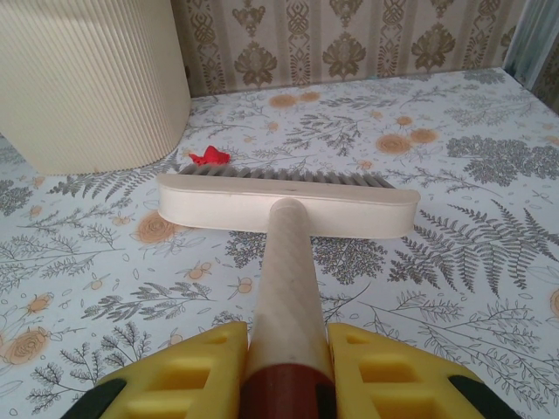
**Does the spot at pixel x=122, y=58 sit beyond the 20 centimetres mark from the camera?**
yes

**I need to know: is the spot at pixel x=226, y=315 nearer the camera than the spot at pixel x=278, y=264 is?**
no

**Give the depth of the spot at pixel x=258, y=26 relative to the camera.**
50.7 centimetres

**Which one's nearer, the spot at pixel x=273, y=277 or the spot at pixel x=83, y=17?**
the spot at pixel x=273, y=277

